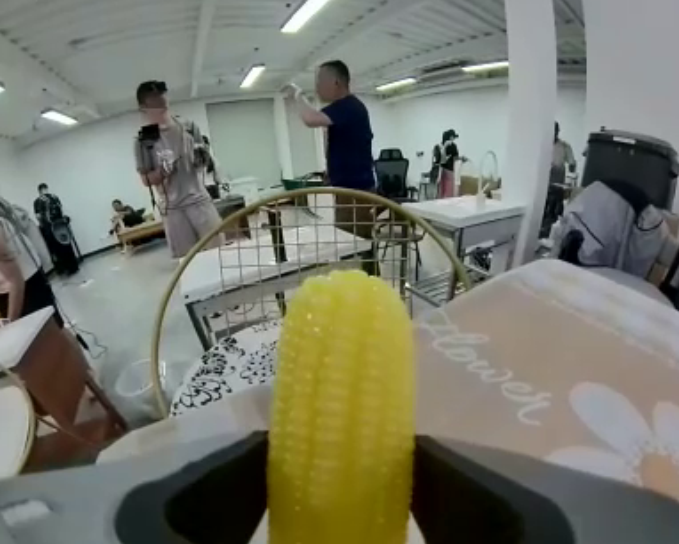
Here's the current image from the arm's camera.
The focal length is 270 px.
> Point to a corn cob. Don't guess: give 'skip' if it isn't shown.
(342,461)
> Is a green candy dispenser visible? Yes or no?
No.
